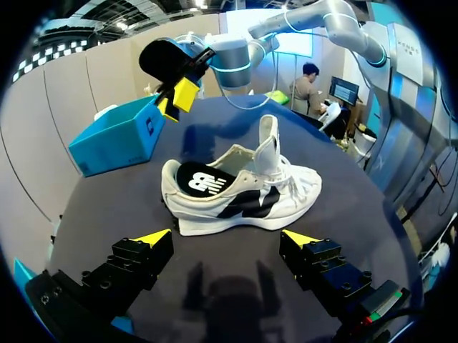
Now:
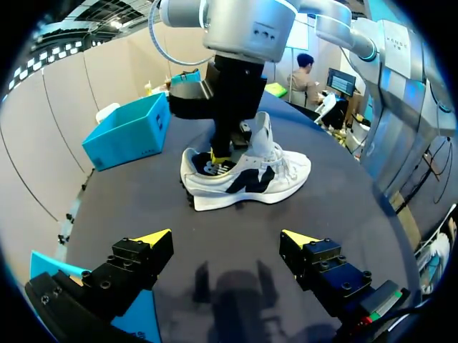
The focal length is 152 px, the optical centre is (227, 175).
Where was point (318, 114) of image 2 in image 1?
[321, 123]
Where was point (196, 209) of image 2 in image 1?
[181, 233]
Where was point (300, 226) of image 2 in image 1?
hidden
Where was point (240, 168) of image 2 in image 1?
[237, 189]
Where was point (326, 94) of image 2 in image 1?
[329, 103]
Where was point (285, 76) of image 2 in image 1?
[287, 83]
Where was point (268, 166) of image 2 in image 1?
[273, 187]
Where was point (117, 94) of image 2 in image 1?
[116, 96]
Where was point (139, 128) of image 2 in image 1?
[126, 132]
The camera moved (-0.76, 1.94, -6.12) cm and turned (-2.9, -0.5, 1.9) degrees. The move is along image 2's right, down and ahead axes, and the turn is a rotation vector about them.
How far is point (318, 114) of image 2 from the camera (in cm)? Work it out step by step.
Same point in image 1: (321, 123)
Lens distortion: too large to triangulate
Depth ≈ 95.3 cm
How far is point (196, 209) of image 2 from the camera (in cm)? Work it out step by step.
Same point in image 1: (181, 233)
Lens distortion: too large to triangulate
Depth ≈ 30.1 cm
